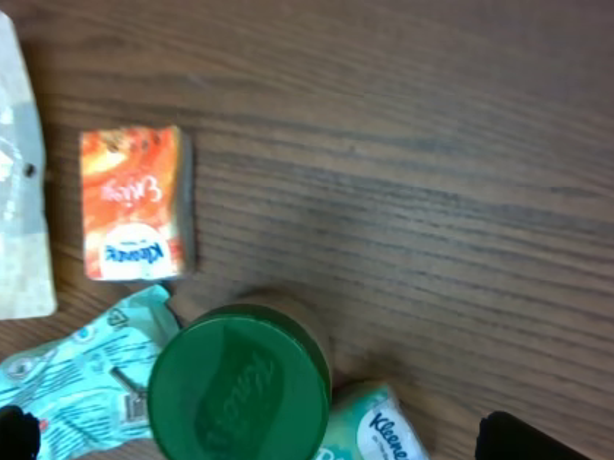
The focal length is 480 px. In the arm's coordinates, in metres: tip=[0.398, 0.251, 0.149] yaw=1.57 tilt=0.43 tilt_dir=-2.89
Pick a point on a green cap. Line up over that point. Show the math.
Green cap: at (239, 389)
Spot straight below the gripper: (289, 360)
Error right in the picture ~ -0.018 m
Error up in the picture ~ -0.011 m
Picture right, in the arm's axes = (cos(yaw), sin(yaw)) = (cos(1.57), sin(1.57)) = (0.001, 1.000)
Picture up, in the arm's axes = (-sin(yaw), cos(yaw)) = (-1.000, 0.001)
Move = error right * picture right + error up * picture up = -0.018 * (0.001, 1.000) + (-0.011) * (-1.000, 0.001) = (0.011, -0.018) m
New position = tip + move = (0.398, 0.251) + (0.011, -0.018) = (0.409, 0.233) m
Distance to move = sqrt(0.011**2 + (-0.018)**2) = 0.021 m
Lined up to begin with (within 0.02 m)? 0.021 >= 0.02, so no
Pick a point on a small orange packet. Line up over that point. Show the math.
Small orange packet: at (135, 158)
Spot straight below the gripper: (289, 360)
Error right in the picture ~ -0.080 m
Error up in the picture ~ 0.083 m
Picture right, in the arm's axes = (cos(yaw), sin(yaw)) = (cos(1.57), sin(1.57)) = (0.001, 1.000)
Picture up, in the arm's axes = (-sin(yaw), cos(yaw)) = (-1.000, 0.001)
Move = error right * picture right + error up * picture up = -0.080 * (0.001, 1.000) + 0.083 * (-1.000, 0.001) = (-0.083, -0.080) m
New position = tip + move = (0.398, 0.251) + (-0.083, -0.080) = (0.315, 0.171) m
Distance to move = sqrt((-0.083)**2 + (-0.080)**2) = 0.115 m
Lined up to begin with (within 0.02 m)? 0.115 >= 0.02, so no
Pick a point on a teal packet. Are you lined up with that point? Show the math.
Teal packet: at (73, 380)
Spot straight below the gripper: (289, 360)
Error right in the picture ~ -0.113 m
Error up in the picture ~ -0.027 m
Picture right, in the arm's axes = (cos(yaw), sin(yaw)) = (cos(1.57), sin(1.57)) = (0.001, 1.000)
Picture up, in the arm's axes = (-sin(yaw), cos(yaw)) = (-1.000, 0.001)
Move = error right * picture right + error up * picture up = -0.113 * (0.001, 1.000) + (-0.027) * (-1.000, 0.001) = (0.027, -0.113) m
New position = tip + move = (0.398, 0.251) + (0.027, -0.113) = (0.425, 0.138) m
Distance to move = sqrt(0.027**2 + (-0.113)**2) = 0.116 m
Lined up (within 0.02 m)? 0.116 >= 0.02, so no
